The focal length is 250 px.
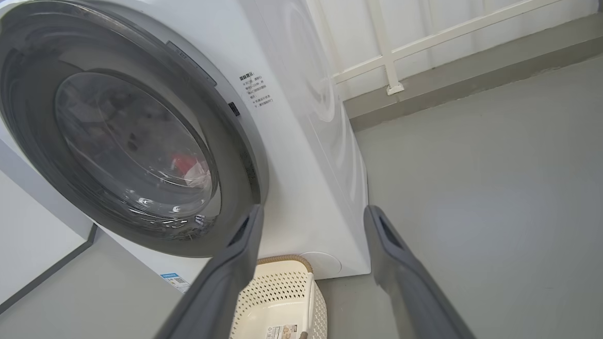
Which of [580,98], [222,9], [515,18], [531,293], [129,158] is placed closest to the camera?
[222,9]

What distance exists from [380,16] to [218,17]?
1018 millimetres

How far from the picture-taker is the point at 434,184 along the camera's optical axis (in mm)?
749

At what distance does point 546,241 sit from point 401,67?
103.6cm

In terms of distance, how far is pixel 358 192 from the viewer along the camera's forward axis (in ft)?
2.218

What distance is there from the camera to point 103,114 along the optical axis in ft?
1.503

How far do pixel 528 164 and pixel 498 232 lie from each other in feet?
0.821

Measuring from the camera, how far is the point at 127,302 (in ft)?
3.110

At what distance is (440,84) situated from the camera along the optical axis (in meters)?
1.102

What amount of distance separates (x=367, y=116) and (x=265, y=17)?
36.37 inches

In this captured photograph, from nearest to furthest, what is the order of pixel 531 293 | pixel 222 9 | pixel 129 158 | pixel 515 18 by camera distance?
1. pixel 222 9
2. pixel 531 293
3. pixel 129 158
4. pixel 515 18

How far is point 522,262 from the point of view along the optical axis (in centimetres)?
46.5

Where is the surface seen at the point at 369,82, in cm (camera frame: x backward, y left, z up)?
(-134.1, -35.0, 44.6)

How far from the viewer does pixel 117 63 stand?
339 millimetres

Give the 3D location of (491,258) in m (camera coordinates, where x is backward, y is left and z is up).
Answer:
(-0.499, -0.398, -0.185)

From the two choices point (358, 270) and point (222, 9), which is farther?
point (358, 270)

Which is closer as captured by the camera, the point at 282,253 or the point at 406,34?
the point at 282,253

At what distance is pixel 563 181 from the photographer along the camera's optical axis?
562mm

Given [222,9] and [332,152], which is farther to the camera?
[332,152]

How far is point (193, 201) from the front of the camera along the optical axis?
0.543 m

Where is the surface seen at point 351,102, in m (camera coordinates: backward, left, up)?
(-1.382, -0.265, 0.354)

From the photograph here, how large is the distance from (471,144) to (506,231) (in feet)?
1.227

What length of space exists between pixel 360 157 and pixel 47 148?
79.9 centimetres
